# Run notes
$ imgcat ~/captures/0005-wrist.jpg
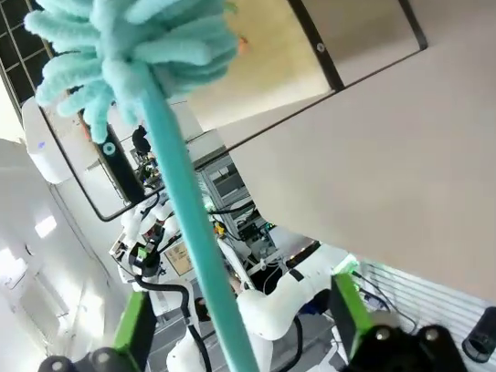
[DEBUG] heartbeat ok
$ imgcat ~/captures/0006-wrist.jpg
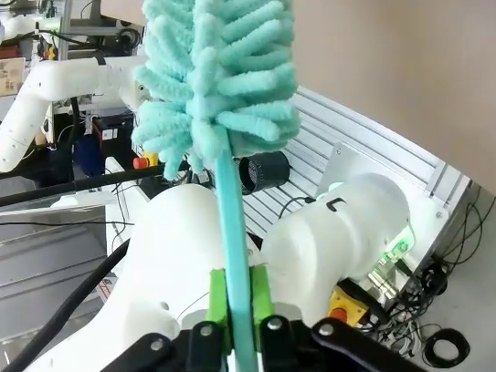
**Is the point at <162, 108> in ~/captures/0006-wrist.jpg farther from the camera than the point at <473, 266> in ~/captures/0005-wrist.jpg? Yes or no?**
no

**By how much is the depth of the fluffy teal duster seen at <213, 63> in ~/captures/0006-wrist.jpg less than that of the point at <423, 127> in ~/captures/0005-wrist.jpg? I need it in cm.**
28.3 cm

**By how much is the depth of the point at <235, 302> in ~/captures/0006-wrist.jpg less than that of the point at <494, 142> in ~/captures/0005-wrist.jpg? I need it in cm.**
17.5 cm

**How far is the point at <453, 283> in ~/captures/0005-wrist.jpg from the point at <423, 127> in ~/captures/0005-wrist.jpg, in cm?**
28.5 cm

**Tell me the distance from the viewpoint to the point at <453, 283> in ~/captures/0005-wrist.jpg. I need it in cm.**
48.1 cm

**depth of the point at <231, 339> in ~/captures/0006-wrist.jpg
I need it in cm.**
11.3 cm

